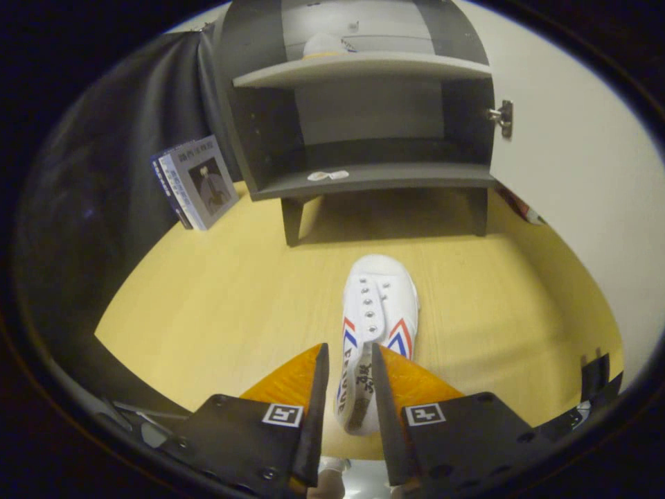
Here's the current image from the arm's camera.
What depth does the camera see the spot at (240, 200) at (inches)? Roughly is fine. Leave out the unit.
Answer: 23
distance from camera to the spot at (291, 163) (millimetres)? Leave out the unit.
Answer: 384
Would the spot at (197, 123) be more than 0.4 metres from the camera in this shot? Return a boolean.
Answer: True
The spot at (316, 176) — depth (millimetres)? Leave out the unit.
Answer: 300
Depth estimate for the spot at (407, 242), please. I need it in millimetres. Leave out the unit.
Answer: 340
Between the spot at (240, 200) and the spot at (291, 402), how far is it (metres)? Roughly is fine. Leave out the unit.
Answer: 0.60
